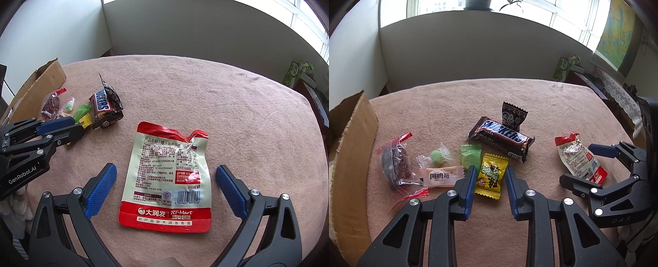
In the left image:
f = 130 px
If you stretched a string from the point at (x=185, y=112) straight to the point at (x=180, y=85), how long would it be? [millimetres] ~53 mm
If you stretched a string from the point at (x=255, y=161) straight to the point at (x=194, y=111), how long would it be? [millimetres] ~94 mm
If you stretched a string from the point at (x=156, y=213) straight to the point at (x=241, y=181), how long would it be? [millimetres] ~74 mm
